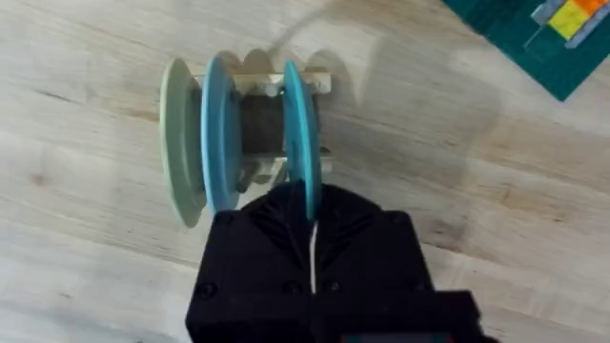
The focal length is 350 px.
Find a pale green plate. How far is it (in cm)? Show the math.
Pixel: (181, 90)
Edge pixels: (178, 59), (185, 224)
Apparent size = √((185 - 178)² + (224 - 59)²) = 165 px
Physical size ≈ 10.0 cm
Depth = focal length × physical size / apparent size = 350 × 10.0 / 165 = 21.2 cm
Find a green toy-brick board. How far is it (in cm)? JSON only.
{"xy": [559, 67], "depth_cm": 27.2}
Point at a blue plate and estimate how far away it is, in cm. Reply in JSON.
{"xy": [221, 130], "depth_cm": 19.9}
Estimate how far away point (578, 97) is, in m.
0.281
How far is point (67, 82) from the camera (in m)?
0.298
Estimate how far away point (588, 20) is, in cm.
20.2
